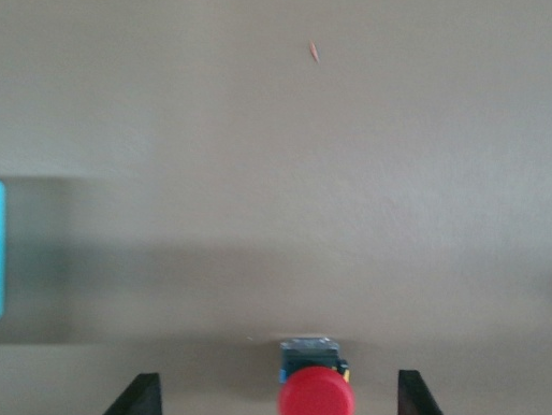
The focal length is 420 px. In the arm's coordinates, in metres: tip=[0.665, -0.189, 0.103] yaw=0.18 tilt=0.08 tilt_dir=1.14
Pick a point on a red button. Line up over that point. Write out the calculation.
Red button: pixel (316, 404)
Going straight down, the gripper lands at: (284, 313)
Gap right in the picture ≈ 0.017 m
Gap up in the picture ≈ -0.031 m
Picture right, in the arm's axes = (cos(yaw), sin(yaw)) = (cos(0.18), sin(0.18)) = (0.984, 0.179)
Picture up, in the arm's axes = (-sin(yaw), cos(yaw)) = (-0.179, 0.984)
Move = gap right · picture right + gap up · picture up = 0.017 · (0.984, 0.179) + (-0.031) · (-0.179, 0.984) = (0.022, -0.027) m
Target = tip + move = (0.665, -0.189) + (0.022, -0.027) = (0.687, -0.216) m
Distance to move = √(0.022² + (-0.027)²) = 0.035 m
Lined up before the move (within 0.02 m)? 0.035 ≥ 0.02, so no
